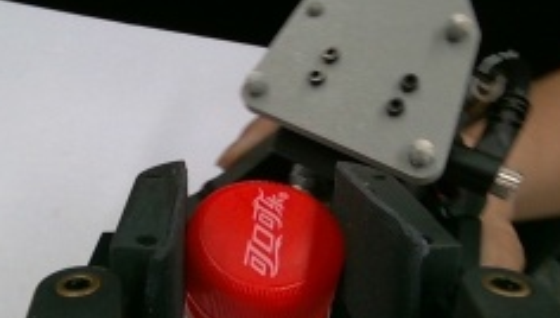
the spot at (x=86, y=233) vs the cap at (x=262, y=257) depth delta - 24.0 cm
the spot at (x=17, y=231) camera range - 32.2 cm
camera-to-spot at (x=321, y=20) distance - 14.1 cm
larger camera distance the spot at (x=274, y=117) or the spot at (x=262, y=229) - The spot at (x=274, y=117)
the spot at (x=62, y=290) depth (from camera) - 6.7 cm
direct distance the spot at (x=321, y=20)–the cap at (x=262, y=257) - 7.3 cm
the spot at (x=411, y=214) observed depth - 8.7 cm
